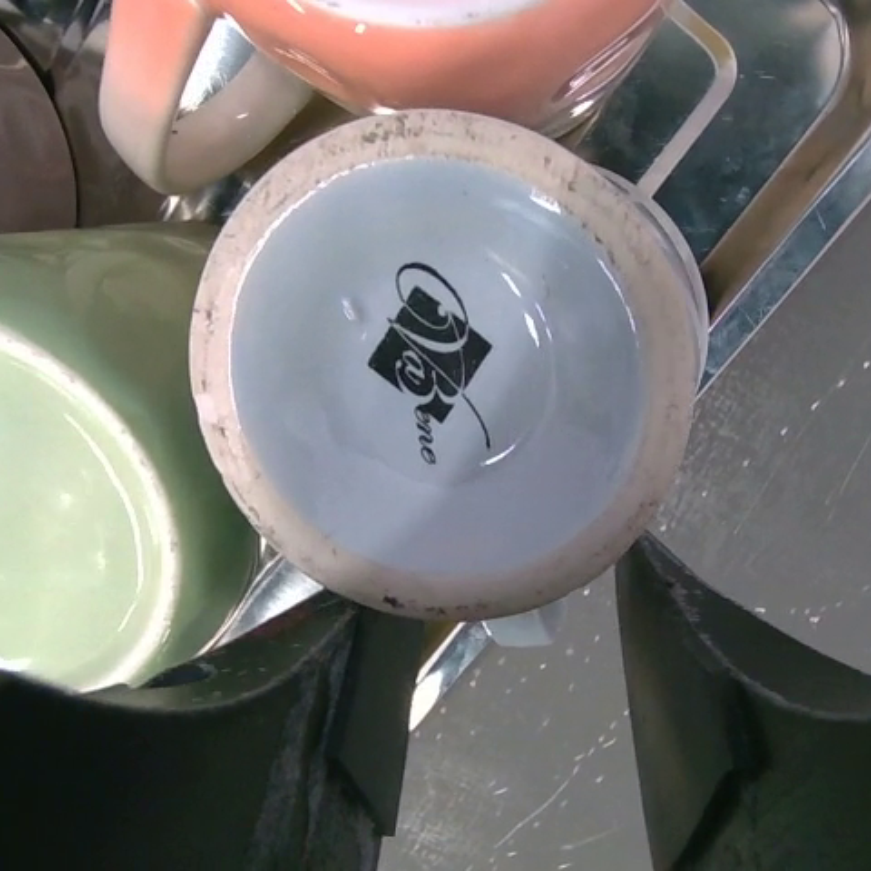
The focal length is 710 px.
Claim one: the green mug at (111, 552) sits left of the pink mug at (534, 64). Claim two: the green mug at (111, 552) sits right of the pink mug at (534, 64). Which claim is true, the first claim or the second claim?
The first claim.
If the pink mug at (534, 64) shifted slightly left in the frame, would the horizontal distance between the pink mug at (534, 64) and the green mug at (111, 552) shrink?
Yes.
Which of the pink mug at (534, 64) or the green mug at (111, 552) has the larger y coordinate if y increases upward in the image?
The pink mug.
